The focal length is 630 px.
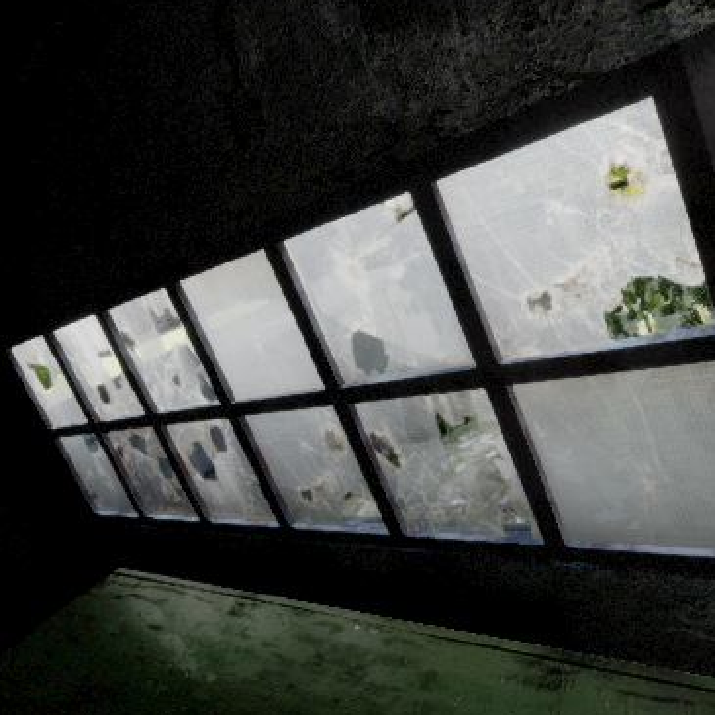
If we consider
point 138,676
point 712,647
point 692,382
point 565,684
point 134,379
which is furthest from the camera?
point 692,382

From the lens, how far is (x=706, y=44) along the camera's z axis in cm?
213

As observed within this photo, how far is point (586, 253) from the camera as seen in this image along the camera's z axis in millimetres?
21533

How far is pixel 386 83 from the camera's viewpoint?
3039mm

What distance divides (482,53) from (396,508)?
3.10m

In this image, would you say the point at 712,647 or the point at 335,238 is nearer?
the point at 712,647

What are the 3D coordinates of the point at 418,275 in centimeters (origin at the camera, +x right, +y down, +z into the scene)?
(151, -202, 1494)

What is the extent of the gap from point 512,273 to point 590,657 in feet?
53.5

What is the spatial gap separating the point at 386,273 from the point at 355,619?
469 inches

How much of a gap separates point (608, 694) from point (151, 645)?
2.85m

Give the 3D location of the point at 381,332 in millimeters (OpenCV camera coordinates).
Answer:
(573, -605, 13833)

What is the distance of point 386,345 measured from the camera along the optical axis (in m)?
13.9

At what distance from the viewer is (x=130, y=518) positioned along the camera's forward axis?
7.71m

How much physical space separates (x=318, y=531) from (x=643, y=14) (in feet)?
14.3

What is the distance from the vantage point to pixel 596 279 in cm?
2009

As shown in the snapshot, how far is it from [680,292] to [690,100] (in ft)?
49.7

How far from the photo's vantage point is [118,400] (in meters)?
13.6

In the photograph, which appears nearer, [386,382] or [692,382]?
[386,382]

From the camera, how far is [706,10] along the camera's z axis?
2050mm

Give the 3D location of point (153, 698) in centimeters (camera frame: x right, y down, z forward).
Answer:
(-104, 177, 358)

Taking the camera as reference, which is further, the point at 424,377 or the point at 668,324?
the point at 668,324

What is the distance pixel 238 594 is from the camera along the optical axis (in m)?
4.23

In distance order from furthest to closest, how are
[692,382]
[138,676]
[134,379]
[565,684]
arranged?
[692,382] > [134,379] > [138,676] > [565,684]
